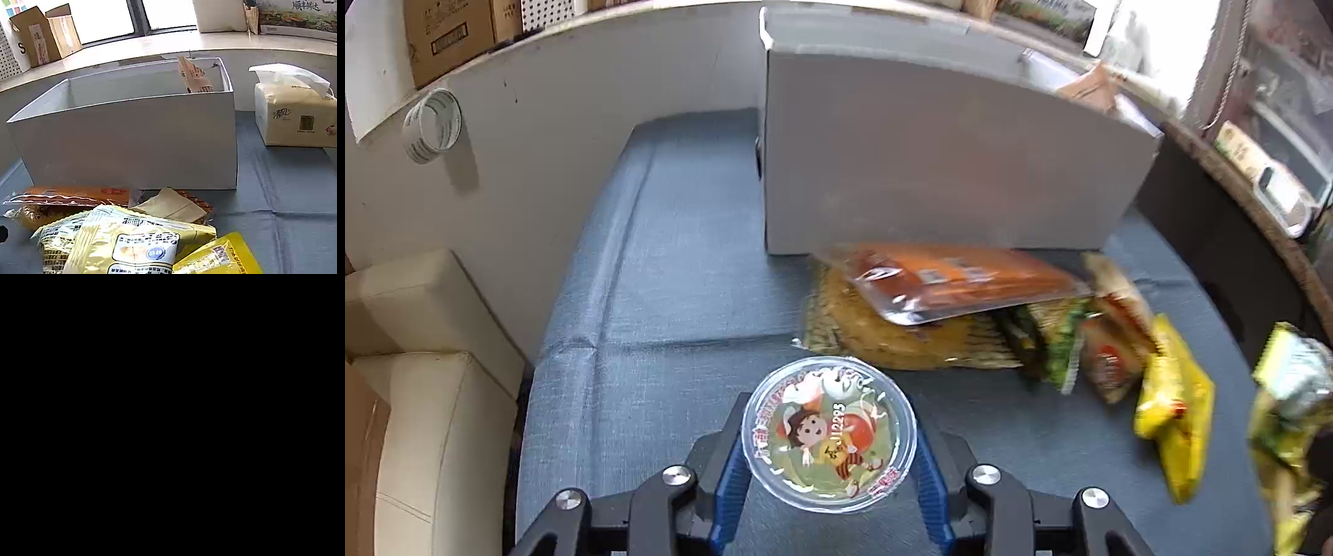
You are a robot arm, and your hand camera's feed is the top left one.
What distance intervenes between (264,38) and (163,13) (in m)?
0.508

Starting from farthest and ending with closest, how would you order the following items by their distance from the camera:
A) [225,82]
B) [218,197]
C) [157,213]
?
[225,82] → [218,197] → [157,213]

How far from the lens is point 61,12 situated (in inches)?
38.02

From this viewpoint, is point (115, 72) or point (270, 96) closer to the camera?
point (270, 96)

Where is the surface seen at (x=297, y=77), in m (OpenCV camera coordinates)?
(0.193, -0.097, 0.365)

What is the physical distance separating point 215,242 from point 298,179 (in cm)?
16.7

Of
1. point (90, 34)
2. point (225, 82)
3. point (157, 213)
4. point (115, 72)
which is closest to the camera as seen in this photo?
point (157, 213)

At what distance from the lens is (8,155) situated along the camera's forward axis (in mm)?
648

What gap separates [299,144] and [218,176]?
17.3cm

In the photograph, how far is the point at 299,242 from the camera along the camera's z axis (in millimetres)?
236

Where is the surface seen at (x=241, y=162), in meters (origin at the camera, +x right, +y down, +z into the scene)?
(0.103, 0.031, 0.371)

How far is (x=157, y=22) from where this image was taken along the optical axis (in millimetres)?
1023

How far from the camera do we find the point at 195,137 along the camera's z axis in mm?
296

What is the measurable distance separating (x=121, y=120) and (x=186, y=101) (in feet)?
0.245

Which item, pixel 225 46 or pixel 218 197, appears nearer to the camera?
pixel 218 197

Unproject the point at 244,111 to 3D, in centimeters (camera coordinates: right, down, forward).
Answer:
(15.5, -5.6, 53.4)

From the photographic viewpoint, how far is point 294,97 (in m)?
0.372

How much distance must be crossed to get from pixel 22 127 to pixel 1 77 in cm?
66.2

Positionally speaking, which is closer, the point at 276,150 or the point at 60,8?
the point at 276,150

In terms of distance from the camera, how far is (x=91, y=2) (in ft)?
3.257

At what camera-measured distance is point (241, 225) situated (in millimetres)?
266

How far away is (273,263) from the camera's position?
0.218 metres

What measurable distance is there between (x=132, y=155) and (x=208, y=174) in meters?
0.091
